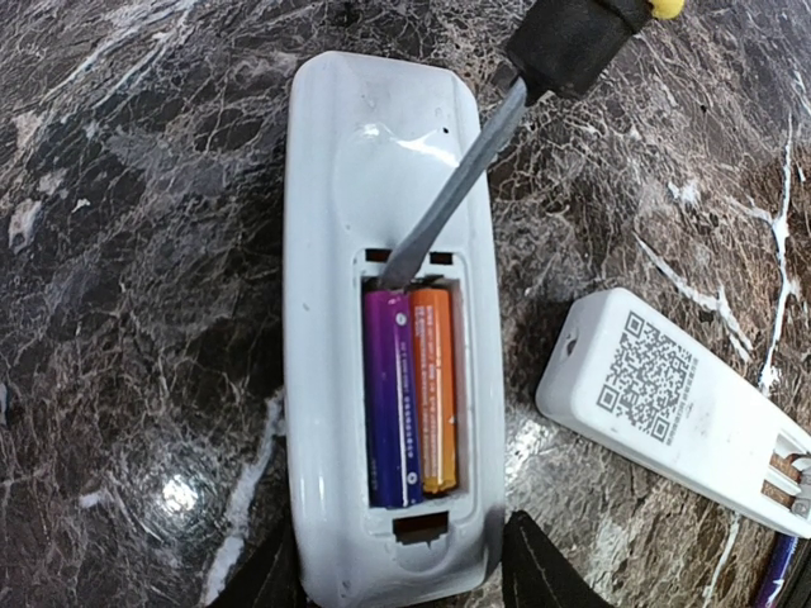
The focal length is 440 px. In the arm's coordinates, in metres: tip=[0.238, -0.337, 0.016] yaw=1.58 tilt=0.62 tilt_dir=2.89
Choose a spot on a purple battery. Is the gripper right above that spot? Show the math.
Purple battery: pixel (395, 480)
Where the gripper would land: (405, 535)
Offset right in the image ≈ -0.005 m
Offset up in the image ≈ 0.018 m
Image right, in the arm's axes = (cos(yaw), sin(yaw)) = (cos(1.58), sin(1.58)) = (-0.009, 1.000)
Image up, in the arm's axes = (-sin(yaw), cos(yaw)) = (-1.000, -0.009)
Move = offset right × image right + offset up × image up = -0.005 × (-0.009, 1.000) + 0.018 × (-1.000, -0.009) = (-0.018, -0.005) m
Target = tip + move = (0.238, -0.337) + (-0.018, -0.005) = (0.220, -0.342) m
Distance to move = √((-0.018)² + (-0.005)²) = 0.019 m
Lined up (within 0.02 m)? 0.019 < 0.02, so yes
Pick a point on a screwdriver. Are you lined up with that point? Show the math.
Screwdriver: pixel (564, 43)
Where the gripper would land: (405, 535)
Offset right in the image ≈ 0.011 m
Offset up in the image ≈ 0.078 m
Image right, in the arm's axes = (cos(yaw), sin(yaw)) = (cos(1.58), sin(1.58)) = (-0.009, 1.000)
Image up, in the arm's axes = (-sin(yaw), cos(yaw)) = (-1.000, -0.009)
Move = offset right × image right + offset up × image up = 0.011 × (-0.009, 1.000) + 0.078 × (-1.000, -0.009) = (-0.078, 0.010) m
Target = tip + move = (0.238, -0.337) + (-0.078, 0.010) = (0.160, -0.327) m
Distance to move = √((-0.078)² + 0.010²) = 0.079 m
Lined up (within 0.02 m)? 0.079 ≥ 0.02, so no
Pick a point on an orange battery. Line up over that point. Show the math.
Orange battery: pixel (428, 303)
Where the gripper would land: (405, 535)
Offset right in the image ≈ 0.003 m
Offset up in the image ≈ 0.053 m
Image right, in the arm's axes = (cos(yaw), sin(yaw)) = (cos(1.58), sin(1.58)) = (-0.009, 1.000)
Image up, in the arm's axes = (-sin(yaw), cos(yaw)) = (-1.000, -0.009)
Move = offset right × image right + offset up × image up = 0.003 × (-0.009, 1.000) + 0.053 × (-1.000, -0.009) = (-0.053, 0.003) m
Target = tip + move = (0.238, -0.337) + (-0.053, 0.003) = (0.185, -0.334) m
Distance to move = √((-0.053)² + 0.003²) = 0.053 m
Lined up to begin with (within 0.02 m)? 0.053 ≥ 0.02, so no
